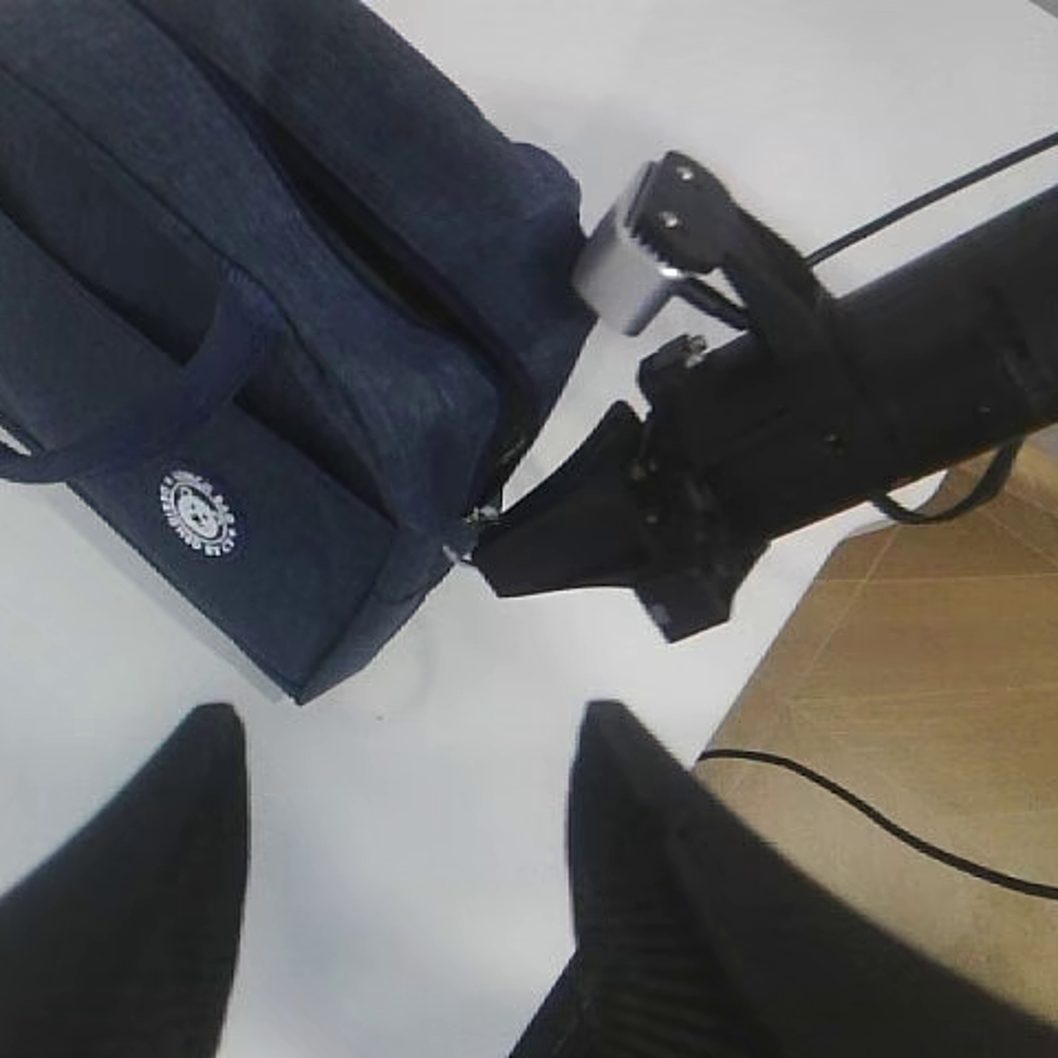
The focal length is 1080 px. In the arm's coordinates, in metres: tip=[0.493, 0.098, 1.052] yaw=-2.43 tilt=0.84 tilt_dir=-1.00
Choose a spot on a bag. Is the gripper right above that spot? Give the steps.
Bag: at (250, 276)
Going straight down, the gripper lands at: (261, 965)
Offset right in the picture ≈ -0.024 m
Offset up in the picture ≈ 0.139 m
Picture right, in the arm's axes = (cos(yaw), sin(yaw)) = (cos(-2.43), sin(-2.43)) = (-0.757, -0.653)
Picture up, in the arm's axes = (-sin(yaw), cos(yaw)) = (0.653, -0.757)
Move = offset right × picture right + offset up × picture up = -0.024 × (-0.757, -0.653) + 0.139 × (0.653, -0.757) = (0.109, -0.090) m
New position = tip + move = (0.493, 0.098) + (0.109, -0.090) = (0.602, 0.008) m
Distance to move = √(0.109² + (-0.090)²) = 0.141 m
Lined up (within 0.02 m)? 0.141 ≥ 0.02, so no
